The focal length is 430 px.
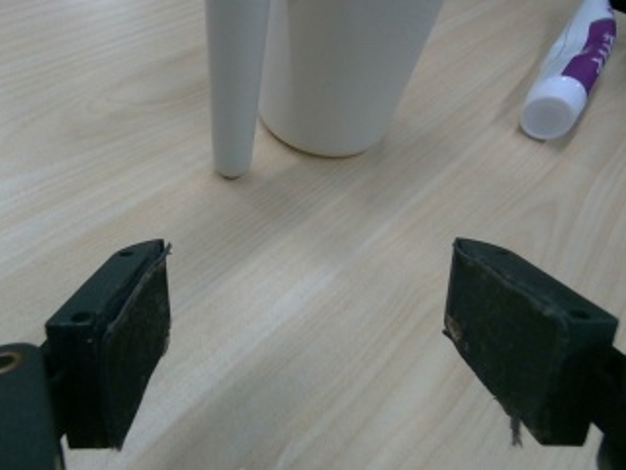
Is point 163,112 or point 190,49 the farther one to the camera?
point 190,49

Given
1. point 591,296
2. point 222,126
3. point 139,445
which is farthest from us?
point 591,296

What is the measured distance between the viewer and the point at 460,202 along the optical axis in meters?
0.214

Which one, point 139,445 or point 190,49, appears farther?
point 190,49

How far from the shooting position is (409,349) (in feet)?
0.522

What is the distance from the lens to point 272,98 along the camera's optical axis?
19.9 cm

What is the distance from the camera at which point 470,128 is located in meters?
0.258

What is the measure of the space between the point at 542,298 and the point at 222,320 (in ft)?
0.349

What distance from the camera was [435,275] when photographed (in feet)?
0.601

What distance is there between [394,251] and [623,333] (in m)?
0.097

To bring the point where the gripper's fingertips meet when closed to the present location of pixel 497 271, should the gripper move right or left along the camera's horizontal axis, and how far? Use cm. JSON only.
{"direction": "right", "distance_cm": 3.6}

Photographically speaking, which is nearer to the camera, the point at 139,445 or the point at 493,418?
the point at 139,445

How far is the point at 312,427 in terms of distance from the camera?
0.441 ft

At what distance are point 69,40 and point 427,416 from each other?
0.897 feet

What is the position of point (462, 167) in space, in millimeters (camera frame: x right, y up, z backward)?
(78, 36, -232)

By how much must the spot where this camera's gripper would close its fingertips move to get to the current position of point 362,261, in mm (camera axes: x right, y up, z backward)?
(21, -3, -66)

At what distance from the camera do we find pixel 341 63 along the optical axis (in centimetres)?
17.2

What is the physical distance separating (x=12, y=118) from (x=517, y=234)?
24.8 centimetres

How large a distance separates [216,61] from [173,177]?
0.203ft

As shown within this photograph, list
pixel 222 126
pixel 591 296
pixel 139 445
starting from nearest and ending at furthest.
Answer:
pixel 139 445, pixel 222 126, pixel 591 296

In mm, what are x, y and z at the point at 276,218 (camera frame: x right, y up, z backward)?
(-16, 7, -185)

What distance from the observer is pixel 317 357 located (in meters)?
0.150

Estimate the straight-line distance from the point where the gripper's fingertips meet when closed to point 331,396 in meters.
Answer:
0.054

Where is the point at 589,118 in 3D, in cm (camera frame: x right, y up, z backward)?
(17.9, 7.6, -29.0)

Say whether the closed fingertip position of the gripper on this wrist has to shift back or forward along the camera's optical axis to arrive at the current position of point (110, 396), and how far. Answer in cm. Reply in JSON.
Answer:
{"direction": "back", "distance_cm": 5.0}

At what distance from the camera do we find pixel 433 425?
143mm

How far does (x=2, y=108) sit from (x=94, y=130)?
4.8 centimetres
